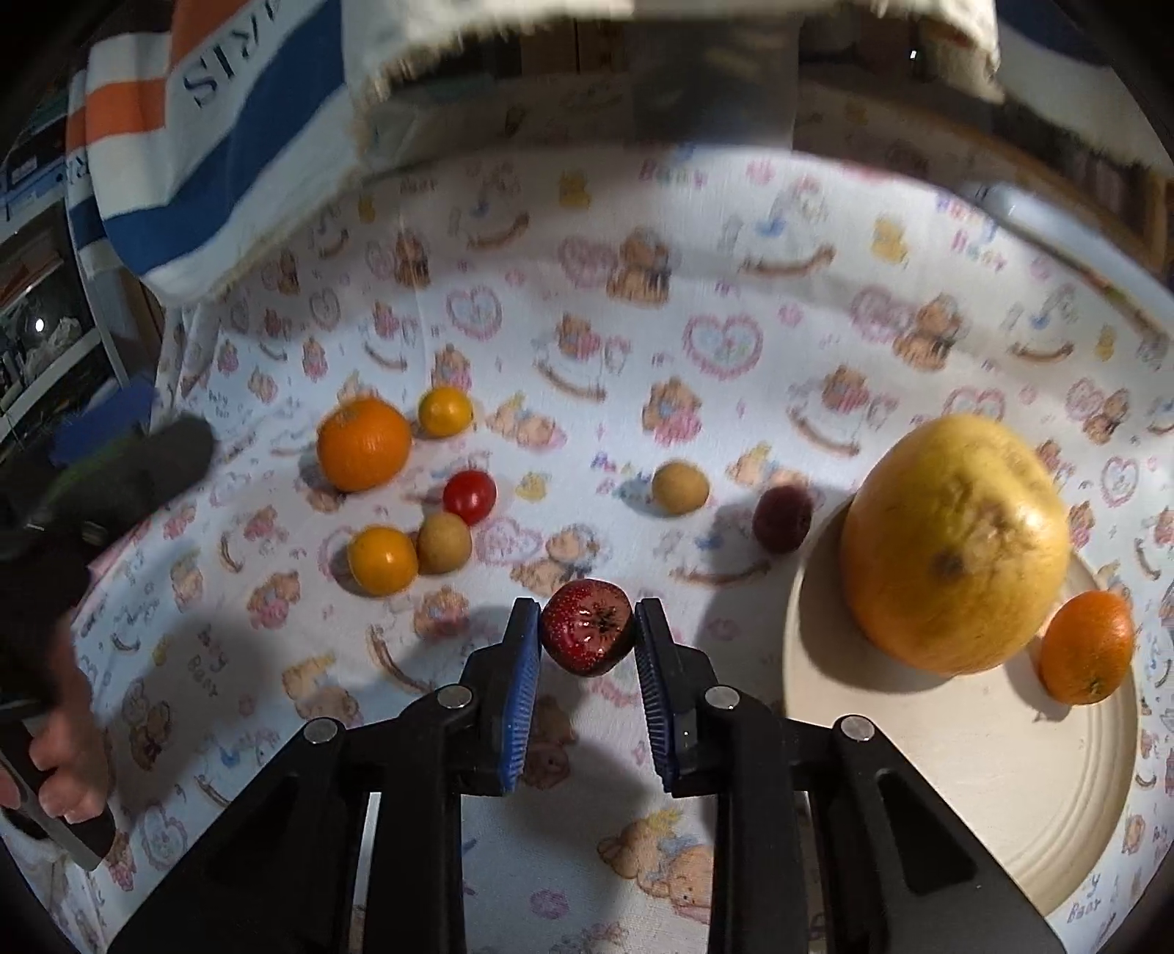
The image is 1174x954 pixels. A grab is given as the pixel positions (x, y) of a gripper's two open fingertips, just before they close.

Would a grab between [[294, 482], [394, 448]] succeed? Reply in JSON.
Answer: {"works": false, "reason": "finger_hits_object"}

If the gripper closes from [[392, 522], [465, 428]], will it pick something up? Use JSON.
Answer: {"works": false, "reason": "misses"}

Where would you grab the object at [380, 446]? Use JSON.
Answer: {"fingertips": [[311, 493], [431, 434]]}

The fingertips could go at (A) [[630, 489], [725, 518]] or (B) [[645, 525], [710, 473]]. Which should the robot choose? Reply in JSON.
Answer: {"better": "A", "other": "blocked"}

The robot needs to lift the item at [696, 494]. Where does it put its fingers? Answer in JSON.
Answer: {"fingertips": [[641, 484], [717, 520]]}

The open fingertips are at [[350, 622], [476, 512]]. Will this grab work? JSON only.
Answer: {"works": false, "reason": "blocked"}

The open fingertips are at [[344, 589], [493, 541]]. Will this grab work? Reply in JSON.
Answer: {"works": true}

